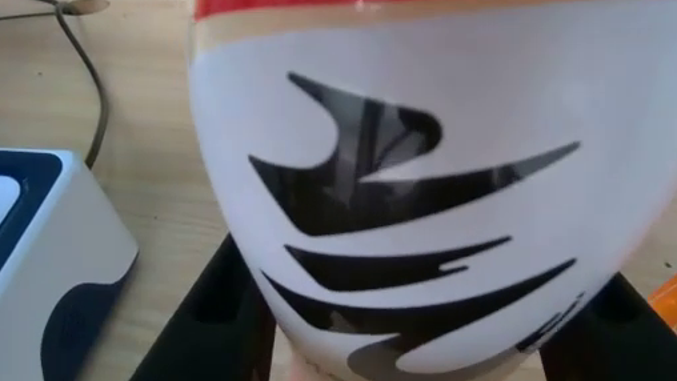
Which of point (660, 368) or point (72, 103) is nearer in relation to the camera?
point (660, 368)

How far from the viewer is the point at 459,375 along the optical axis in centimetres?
7.4

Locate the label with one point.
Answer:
(464,196)

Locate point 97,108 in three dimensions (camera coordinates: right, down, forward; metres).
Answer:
(-0.181, -0.061, 0.344)

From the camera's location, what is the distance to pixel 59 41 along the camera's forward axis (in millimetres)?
424

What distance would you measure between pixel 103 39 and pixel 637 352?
476 mm

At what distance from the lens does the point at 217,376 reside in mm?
71

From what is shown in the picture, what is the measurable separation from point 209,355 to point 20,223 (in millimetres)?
123

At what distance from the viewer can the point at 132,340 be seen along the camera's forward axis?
0.653 feet

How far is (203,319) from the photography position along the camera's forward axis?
83 mm

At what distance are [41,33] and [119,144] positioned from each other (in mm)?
217

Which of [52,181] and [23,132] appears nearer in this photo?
[52,181]

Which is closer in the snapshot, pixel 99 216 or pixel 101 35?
pixel 99 216

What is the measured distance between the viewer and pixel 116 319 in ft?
0.683

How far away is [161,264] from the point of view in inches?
9.01

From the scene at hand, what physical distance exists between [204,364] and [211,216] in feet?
0.611

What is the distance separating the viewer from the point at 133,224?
0.252 metres

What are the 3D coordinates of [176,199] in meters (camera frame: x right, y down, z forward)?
(-0.095, 0.006, 0.265)
